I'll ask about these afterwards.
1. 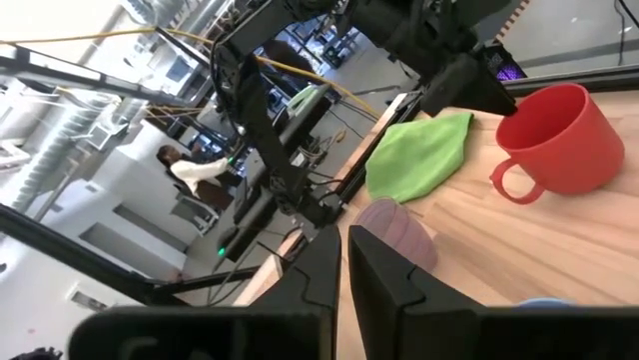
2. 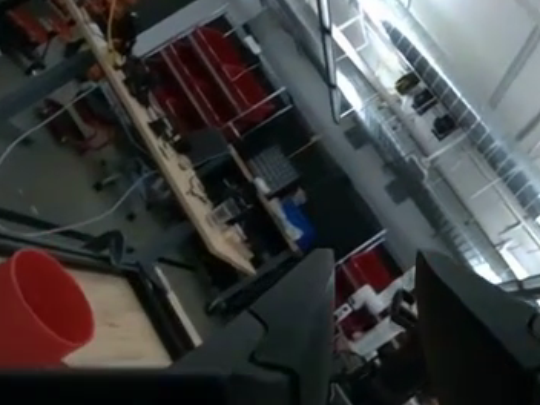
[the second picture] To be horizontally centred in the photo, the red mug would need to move right.
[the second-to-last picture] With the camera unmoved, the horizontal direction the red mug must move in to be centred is left.
